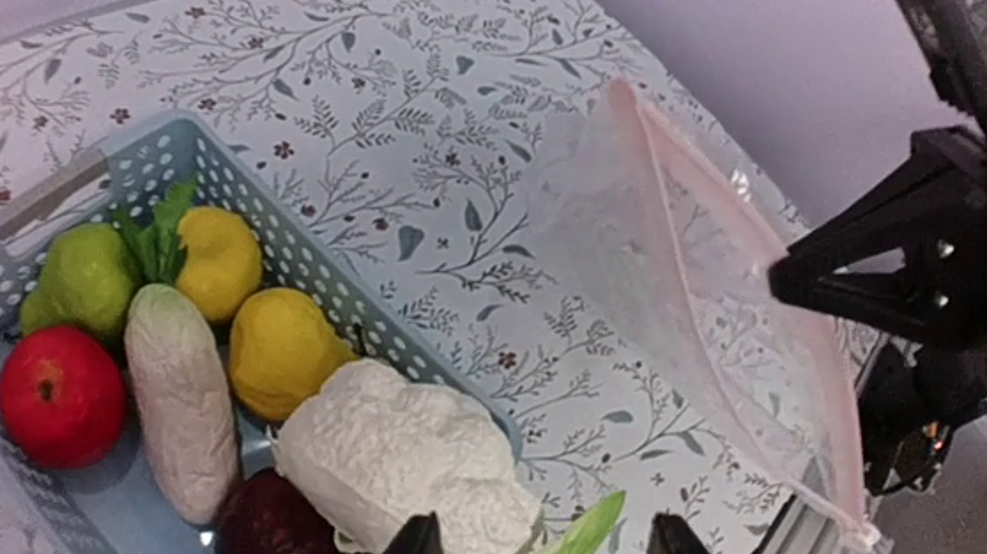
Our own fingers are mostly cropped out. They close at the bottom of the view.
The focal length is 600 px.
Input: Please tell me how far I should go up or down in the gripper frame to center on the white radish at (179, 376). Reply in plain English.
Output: The TCP, moving up or down in the tool frame to center on the white radish at (179, 376), needs to go 0.092 metres down.
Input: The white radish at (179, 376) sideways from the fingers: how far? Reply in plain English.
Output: The left-right offset of the white radish at (179, 376) with respect to the end effector is 0.188 metres to the left.
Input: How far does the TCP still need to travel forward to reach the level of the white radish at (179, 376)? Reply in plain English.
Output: Projected onto the approach axis, the distance from the fingertips to the white radish at (179, 376) comes to 0.145 metres.
